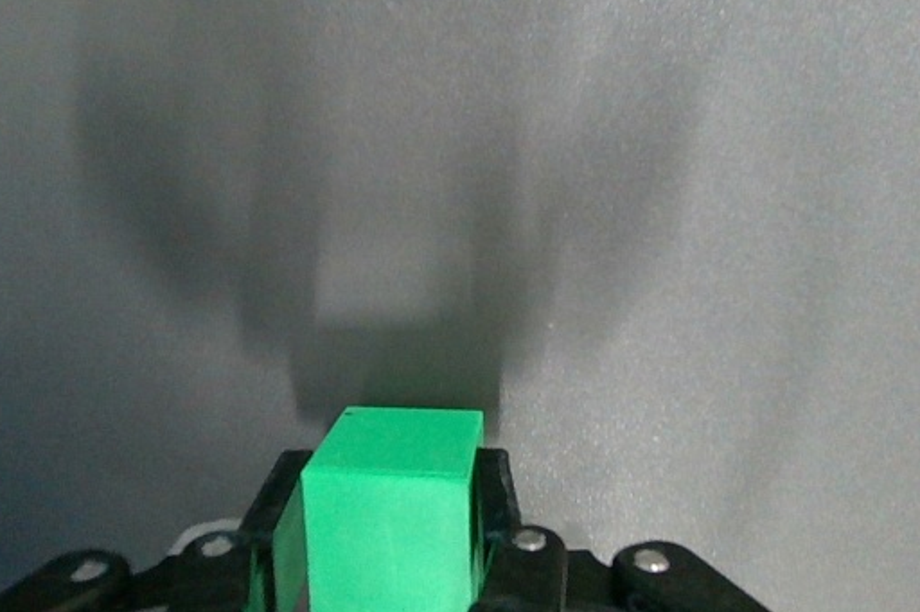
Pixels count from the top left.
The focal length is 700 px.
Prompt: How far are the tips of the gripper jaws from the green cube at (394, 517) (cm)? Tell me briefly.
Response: Looks like 3.2 cm.

